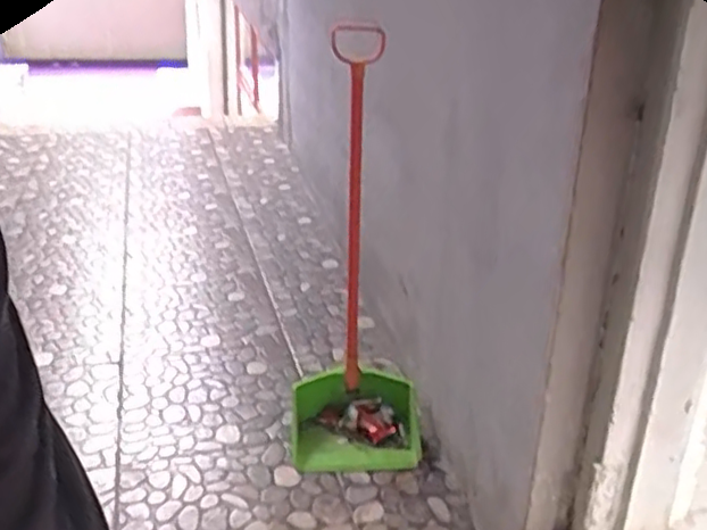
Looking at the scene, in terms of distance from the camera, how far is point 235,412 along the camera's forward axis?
1.575 metres

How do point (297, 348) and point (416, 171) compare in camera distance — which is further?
point (297, 348)

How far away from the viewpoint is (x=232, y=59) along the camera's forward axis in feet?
8.227

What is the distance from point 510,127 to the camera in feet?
3.548

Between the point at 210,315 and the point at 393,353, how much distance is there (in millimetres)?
533

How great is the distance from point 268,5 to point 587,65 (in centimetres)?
205.7

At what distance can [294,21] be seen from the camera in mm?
2578

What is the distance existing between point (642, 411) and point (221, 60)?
1.929m

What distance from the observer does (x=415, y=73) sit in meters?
1.384

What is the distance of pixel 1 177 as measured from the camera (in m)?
2.291

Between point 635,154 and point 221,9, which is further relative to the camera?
point 221,9

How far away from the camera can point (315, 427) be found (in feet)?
4.914

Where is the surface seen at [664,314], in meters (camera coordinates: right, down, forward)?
(0.374, 0.059, 0.906)

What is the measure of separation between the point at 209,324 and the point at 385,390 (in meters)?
0.582

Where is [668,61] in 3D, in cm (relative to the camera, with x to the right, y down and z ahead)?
(32.6, -21.0, 77.9)

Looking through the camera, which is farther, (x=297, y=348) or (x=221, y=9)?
(x=221, y=9)

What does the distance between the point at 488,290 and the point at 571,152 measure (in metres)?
0.344

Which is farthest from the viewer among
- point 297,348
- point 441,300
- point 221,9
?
point 221,9

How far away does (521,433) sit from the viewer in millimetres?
1077

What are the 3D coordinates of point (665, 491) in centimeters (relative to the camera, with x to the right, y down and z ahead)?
(42.4, 30.8, 102.3)

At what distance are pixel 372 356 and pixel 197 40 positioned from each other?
1.300 meters

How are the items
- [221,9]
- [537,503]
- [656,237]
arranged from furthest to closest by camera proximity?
[221,9] > [537,503] > [656,237]

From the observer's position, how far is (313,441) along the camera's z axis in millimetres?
1445
